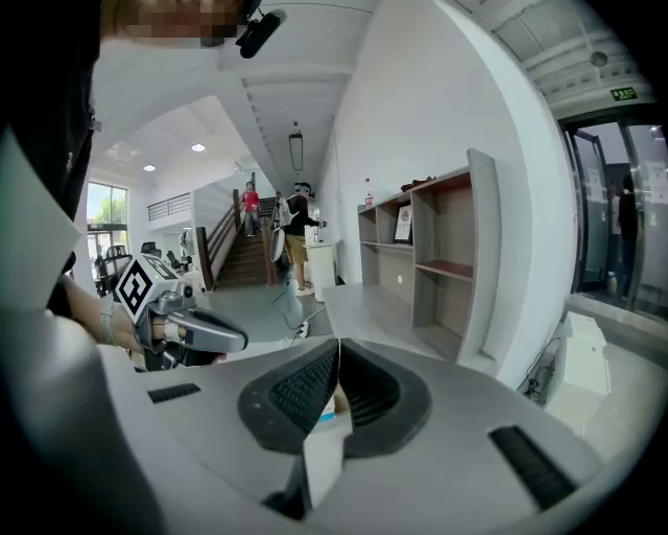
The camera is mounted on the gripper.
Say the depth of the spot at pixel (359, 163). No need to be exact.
128 cm.
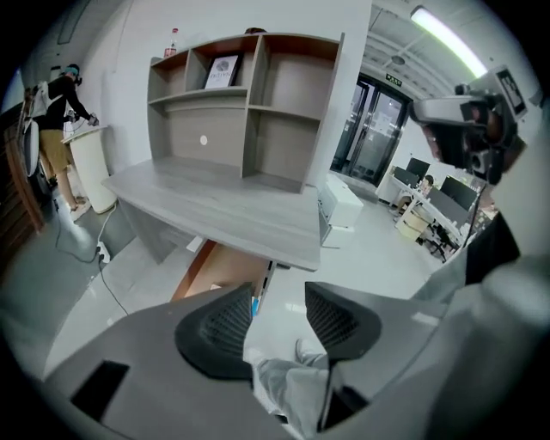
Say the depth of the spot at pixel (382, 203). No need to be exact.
290 cm.
